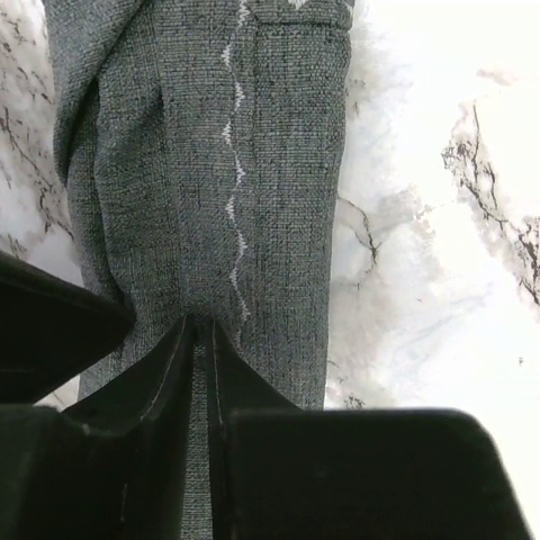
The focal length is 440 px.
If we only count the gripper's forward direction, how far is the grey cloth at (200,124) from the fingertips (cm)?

3.5 centimeters

